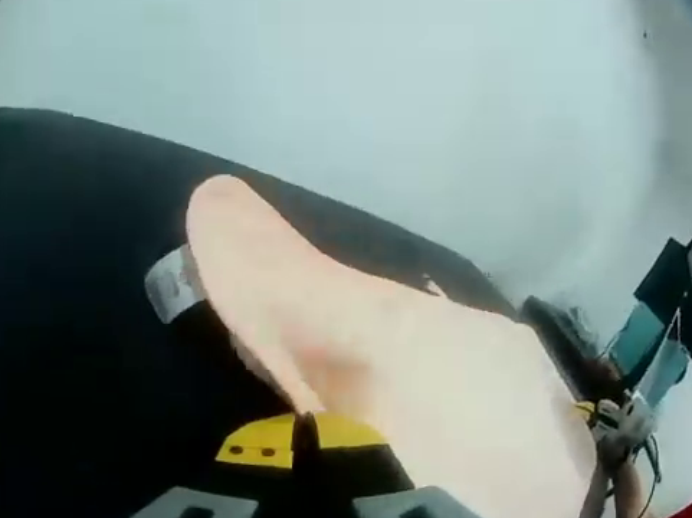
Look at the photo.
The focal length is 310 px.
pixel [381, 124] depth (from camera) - 51.8 cm
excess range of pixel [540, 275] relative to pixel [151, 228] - 103.8 cm
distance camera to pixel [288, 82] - 41.0 cm
